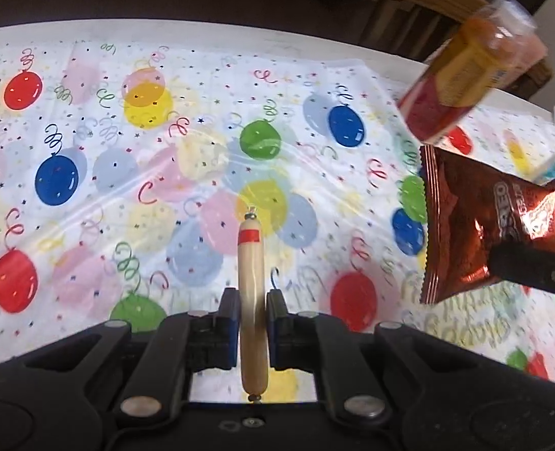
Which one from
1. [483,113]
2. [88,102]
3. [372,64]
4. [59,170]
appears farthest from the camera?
[483,113]

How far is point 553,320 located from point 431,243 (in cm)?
32.8

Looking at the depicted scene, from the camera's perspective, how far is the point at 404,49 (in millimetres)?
761

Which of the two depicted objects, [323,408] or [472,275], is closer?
[323,408]

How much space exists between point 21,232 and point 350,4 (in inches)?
78.07

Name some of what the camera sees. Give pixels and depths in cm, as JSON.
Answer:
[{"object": "sausage stick", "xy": [250, 295], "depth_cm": 15.9}, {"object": "balloon-print tablecloth", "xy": [58, 127], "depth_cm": 28.4}]

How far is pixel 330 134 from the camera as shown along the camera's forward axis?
363 millimetres

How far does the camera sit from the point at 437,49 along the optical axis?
0.753 meters

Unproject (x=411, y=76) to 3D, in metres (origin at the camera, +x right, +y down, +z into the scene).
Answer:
(0.177, -0.191, 0.446)

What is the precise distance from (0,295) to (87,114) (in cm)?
17.3

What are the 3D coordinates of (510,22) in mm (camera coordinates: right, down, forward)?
(214, -178, 258)

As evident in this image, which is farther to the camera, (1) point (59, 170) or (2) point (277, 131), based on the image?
(2) point (277, 131)

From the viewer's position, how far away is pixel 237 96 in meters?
0.348

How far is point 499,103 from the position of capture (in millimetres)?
498

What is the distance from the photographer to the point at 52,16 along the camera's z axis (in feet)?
3.913

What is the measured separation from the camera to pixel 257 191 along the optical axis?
31.6cm

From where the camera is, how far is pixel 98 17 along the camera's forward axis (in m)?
1.248

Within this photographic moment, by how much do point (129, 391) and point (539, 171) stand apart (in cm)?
47.9
